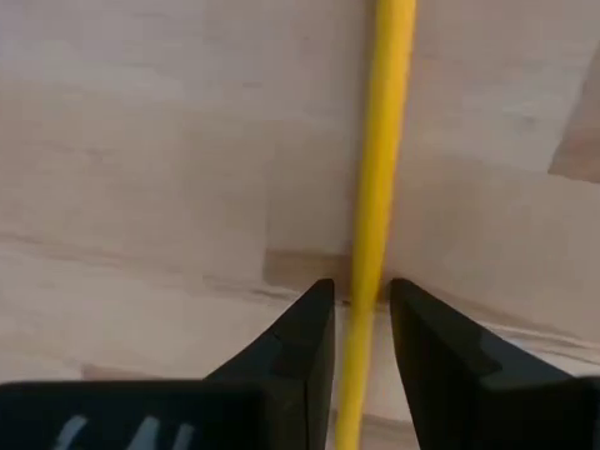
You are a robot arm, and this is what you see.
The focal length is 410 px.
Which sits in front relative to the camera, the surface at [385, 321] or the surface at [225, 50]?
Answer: The closer one is the surface at [225, 50].
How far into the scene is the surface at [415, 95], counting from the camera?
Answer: That's 8.7 centimetres.
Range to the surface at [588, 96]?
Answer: Close to 8.2 centimetres.
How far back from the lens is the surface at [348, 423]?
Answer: Looks like 12.6 centimetres.
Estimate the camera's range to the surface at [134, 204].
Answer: Estimated at 10.9 centimetres.
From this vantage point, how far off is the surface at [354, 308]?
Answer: The camera is 10.9 centimetres from the surface at [354, 308].
